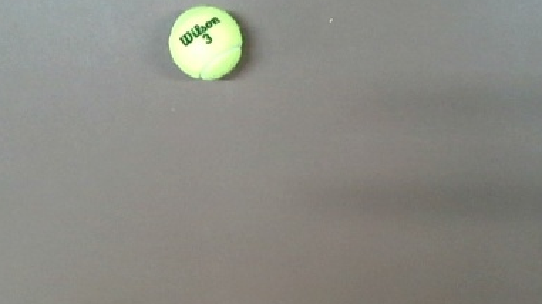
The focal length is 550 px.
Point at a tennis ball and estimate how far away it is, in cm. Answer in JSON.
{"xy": [206, 39], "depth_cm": 49.6}
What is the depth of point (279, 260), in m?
0.61
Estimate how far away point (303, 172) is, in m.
0.58
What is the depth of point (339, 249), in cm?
60.3
